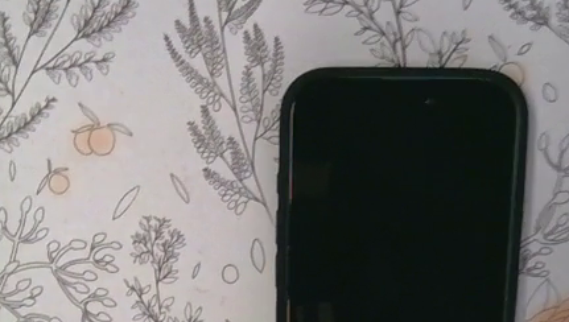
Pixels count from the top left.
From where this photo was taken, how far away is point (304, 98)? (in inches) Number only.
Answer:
7.2
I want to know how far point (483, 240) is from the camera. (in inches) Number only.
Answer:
7.4
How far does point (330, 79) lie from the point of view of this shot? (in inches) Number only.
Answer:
7.2
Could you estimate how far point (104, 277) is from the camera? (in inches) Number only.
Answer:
7.4
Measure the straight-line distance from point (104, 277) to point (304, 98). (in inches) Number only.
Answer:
3.5
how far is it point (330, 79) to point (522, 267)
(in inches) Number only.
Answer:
3.5
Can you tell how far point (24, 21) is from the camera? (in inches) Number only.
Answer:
7.1
